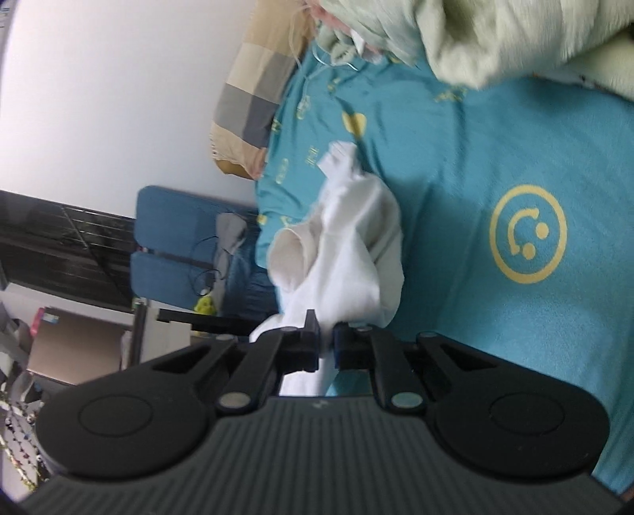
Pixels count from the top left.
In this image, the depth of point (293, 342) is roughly 0.098 metres.
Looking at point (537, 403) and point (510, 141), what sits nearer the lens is point (537, 403).
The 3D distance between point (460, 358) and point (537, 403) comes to 0.034 metres.
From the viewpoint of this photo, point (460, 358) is 0.078 metres away.
